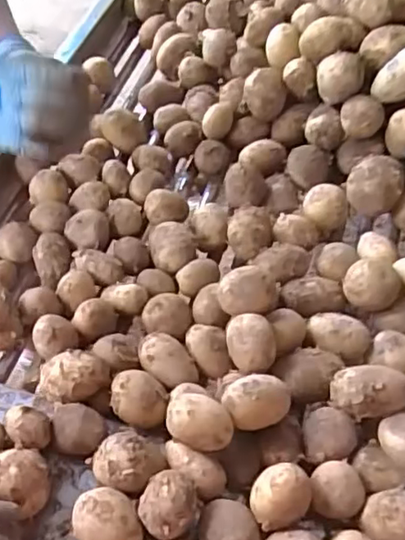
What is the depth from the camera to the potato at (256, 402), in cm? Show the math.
Edge pixels: (220, 400), (291, 400)
Physical size across the view ≈ 6.6 cm
Size in pixels = 291 - 220 = 71 px
Focal length ≈ 590 px
Depth = focal length · physical size / size in pixels = 590 · 6.6 / 71 = 54.8 cm
